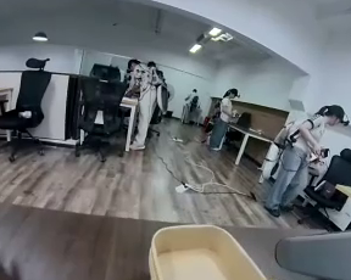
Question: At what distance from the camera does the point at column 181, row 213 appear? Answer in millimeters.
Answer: 1583 mm

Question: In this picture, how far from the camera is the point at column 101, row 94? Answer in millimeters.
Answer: 2157 mm

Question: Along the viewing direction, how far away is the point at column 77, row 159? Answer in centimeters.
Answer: 225.5 cm

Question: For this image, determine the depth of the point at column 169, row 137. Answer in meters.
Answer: 4.550 m

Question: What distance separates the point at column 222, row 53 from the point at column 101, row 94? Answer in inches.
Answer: 186.2 in

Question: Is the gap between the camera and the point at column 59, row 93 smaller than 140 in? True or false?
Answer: true

